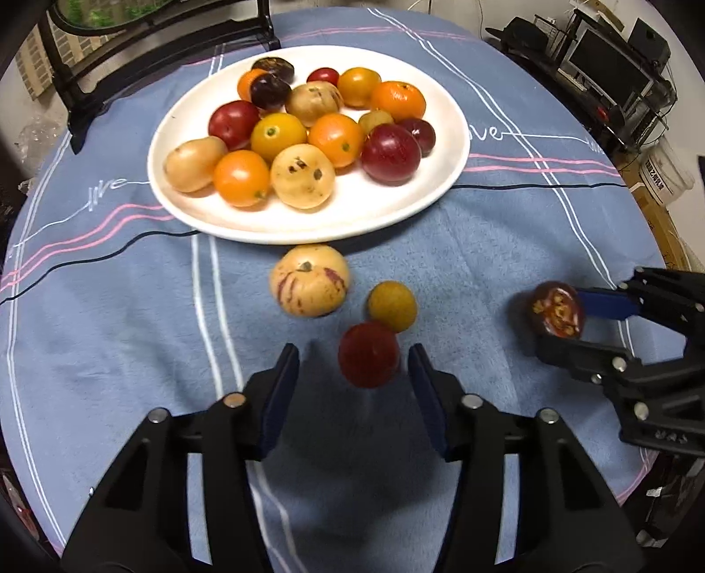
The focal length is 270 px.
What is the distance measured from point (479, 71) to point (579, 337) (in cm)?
36.5

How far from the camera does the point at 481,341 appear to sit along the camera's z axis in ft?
0.477

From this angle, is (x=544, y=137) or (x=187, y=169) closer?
(x=187, y=169)

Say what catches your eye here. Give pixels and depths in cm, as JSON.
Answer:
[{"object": "yellow-brown fruit", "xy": [391, 306], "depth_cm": 13.5}, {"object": "tan striped fruit", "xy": [309, 287], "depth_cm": 12.5}, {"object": "blue cloth", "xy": [484, 246], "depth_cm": 16.7}, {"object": "red fruit", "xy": [368, 354], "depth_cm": 11.9}, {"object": "white plate", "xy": [396, 211], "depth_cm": 13.6}]

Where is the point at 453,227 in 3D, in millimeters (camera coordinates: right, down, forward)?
(67, -35, 170)

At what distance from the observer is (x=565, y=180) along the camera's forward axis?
8.00 inches

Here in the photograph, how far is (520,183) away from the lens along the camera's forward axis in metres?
0.194

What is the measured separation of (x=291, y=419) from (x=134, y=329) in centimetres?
11.7

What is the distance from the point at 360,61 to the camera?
0.217m

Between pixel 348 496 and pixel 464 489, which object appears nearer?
pixel 464 489

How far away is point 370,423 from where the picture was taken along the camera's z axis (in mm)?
127

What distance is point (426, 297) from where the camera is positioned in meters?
0.154

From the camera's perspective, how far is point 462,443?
0.061 meters

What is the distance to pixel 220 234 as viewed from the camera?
126 millimetres

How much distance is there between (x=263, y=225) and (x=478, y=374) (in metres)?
0.154

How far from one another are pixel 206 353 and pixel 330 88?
207 mm

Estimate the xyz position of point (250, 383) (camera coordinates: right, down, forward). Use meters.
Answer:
(-0.036, 0.037, 0.086)

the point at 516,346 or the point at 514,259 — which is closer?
the point at 516,346
